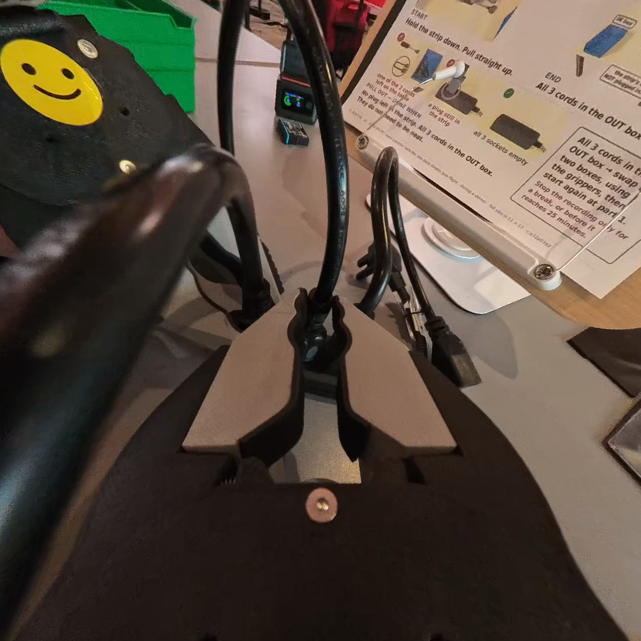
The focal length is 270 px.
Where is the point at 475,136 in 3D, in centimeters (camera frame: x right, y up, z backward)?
(12.9, 15.3, -22.3)

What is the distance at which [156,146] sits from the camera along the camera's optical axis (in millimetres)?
118

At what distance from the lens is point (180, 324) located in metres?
0.13

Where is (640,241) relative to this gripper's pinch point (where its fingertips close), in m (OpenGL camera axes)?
(0.217, 0.040, -0.030)

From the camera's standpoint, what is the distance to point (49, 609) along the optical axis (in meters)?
0.04

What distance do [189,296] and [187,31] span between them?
0.41 metres

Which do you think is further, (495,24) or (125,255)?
(495,24)

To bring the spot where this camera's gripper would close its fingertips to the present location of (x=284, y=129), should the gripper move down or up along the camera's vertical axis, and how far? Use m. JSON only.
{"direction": "up", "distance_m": 0.284}

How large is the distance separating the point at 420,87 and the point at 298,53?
1.138ft

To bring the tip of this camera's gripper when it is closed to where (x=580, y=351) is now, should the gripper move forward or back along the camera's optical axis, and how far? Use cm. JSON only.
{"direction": "forward", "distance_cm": 14.0}

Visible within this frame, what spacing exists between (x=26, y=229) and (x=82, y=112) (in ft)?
0.16

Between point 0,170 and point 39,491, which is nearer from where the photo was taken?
point 39,491

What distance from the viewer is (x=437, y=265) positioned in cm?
32.4

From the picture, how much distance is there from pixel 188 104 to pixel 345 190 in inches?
17.68

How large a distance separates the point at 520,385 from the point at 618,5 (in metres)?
0.28

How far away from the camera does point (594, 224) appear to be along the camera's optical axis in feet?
0.63

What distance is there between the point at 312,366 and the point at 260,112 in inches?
19.98

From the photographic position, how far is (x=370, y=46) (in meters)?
0.26

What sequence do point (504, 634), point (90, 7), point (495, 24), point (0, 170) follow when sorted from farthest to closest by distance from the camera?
point (90, 7) → point (495, 24) → point (0, 170) → point (504, 634)

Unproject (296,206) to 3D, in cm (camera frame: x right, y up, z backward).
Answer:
(-2.9, 14.1, -33.3)

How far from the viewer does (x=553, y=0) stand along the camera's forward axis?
193 millimetres

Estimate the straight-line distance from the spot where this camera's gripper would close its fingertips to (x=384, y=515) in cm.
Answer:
11.6

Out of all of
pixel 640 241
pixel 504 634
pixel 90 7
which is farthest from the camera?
pixel 90 7

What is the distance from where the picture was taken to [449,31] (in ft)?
0.74

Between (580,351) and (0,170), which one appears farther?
(580,351)

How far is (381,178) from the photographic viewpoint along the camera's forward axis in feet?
0.46

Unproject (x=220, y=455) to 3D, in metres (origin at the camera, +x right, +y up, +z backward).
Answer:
(-0.023, -0.031, -0.062)
